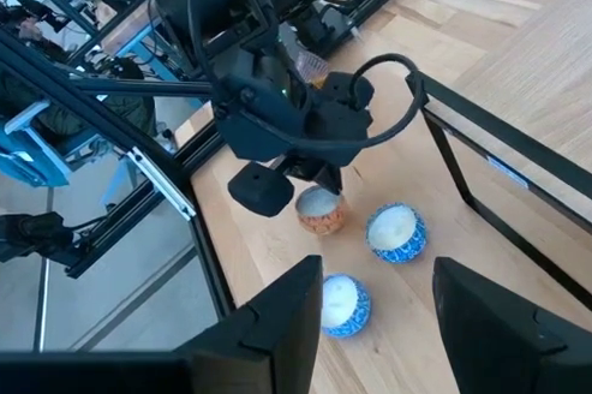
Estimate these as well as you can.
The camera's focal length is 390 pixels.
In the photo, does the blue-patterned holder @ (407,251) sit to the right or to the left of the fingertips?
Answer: right
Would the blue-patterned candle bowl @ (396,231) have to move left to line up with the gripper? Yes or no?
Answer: yes
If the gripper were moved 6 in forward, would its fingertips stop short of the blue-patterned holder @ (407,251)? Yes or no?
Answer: yes
